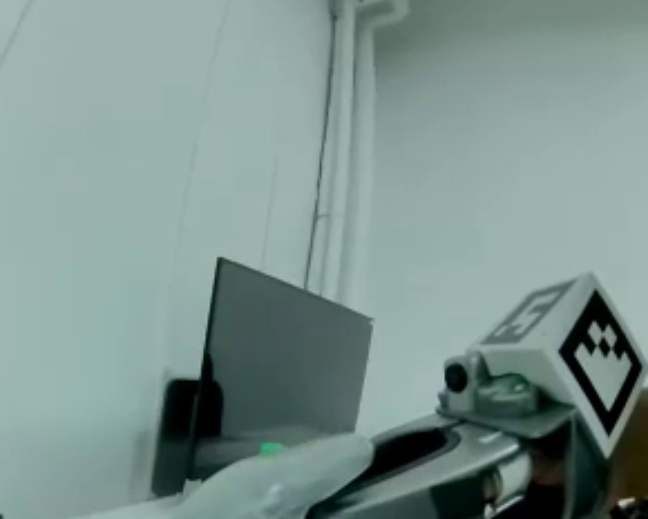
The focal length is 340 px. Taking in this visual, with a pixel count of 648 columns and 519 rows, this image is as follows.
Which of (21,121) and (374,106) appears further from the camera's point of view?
(374,106)

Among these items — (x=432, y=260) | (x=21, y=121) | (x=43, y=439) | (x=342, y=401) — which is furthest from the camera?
(x=432, y=260)

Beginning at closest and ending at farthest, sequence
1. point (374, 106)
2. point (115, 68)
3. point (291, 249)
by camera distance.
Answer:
point (115, 68)
point (291, 249)
point (374, 106)

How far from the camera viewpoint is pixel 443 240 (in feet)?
4.264

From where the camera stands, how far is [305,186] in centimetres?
119.5

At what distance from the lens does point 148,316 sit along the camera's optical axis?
0.615 m

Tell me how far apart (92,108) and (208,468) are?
2.290ft

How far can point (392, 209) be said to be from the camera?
1408 millimetres

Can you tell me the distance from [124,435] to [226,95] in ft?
2.881

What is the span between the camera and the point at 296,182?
1.145 m

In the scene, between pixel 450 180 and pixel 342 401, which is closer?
pixel 342 401

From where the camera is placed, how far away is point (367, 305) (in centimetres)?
131.8

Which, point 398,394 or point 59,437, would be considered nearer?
point 59,437

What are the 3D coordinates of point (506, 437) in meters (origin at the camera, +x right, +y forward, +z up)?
(0.087, 0.137, -0.073)

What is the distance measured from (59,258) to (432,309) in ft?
3.759

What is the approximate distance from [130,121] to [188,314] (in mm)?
429

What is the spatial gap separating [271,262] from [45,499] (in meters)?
0.828

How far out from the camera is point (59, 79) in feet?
1.613

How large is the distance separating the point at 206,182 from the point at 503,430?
2.605ft

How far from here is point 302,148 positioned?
1.199m

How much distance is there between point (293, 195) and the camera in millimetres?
1130

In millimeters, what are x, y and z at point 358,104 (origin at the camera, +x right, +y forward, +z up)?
(166, 1537, 677)

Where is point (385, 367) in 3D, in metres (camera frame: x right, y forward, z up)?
(0.237, 1.220, -0.385)
